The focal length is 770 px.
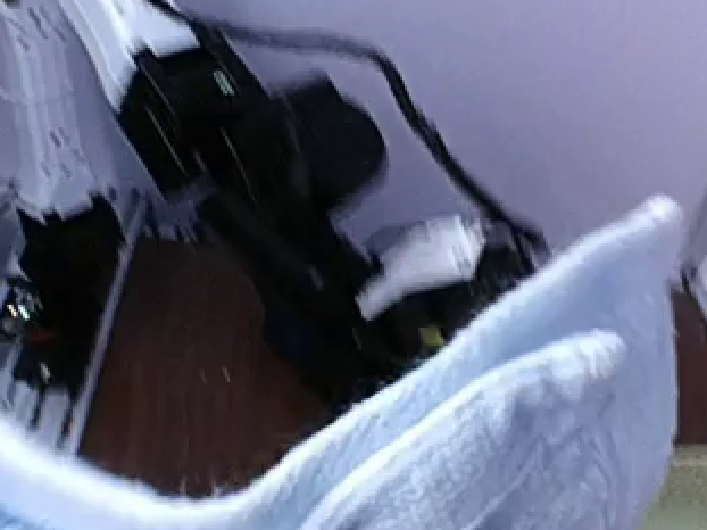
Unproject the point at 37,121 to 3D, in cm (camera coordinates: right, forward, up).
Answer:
(-26.0, 58.8, 11.2)

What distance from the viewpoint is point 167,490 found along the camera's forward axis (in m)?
0.620

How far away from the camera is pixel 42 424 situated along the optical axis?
0.644m

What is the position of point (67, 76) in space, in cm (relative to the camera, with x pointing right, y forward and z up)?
(-23.5, 58.7, 14.9)

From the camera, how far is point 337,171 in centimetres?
37.4

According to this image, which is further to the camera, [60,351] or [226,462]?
[60,351]

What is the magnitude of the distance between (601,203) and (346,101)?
642 mm

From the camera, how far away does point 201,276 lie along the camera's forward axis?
822mm

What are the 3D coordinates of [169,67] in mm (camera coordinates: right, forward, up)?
(-106, 423, 111)

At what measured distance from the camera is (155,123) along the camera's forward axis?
0.419 meters

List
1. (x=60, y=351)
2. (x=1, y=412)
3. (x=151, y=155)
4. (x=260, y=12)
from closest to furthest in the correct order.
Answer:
1. (x=151, y=155)
2. (x=1, y=412)
3. (x=60, y=351)
4. (x=260, y=12)

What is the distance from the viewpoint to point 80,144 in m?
0.622

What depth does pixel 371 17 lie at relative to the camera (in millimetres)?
781

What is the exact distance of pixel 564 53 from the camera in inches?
31.89

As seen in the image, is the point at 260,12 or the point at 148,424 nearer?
the point at 148,424

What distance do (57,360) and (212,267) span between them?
8.21 inches

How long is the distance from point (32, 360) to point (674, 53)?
2.490 feet

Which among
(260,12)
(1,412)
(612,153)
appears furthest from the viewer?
(612,153)

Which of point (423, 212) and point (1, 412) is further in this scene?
point (423, 212)

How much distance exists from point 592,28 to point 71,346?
63.8 centimetres

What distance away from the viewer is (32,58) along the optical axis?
1.844ft

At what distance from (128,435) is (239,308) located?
195 mm

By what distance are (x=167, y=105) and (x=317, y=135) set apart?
0.314ft
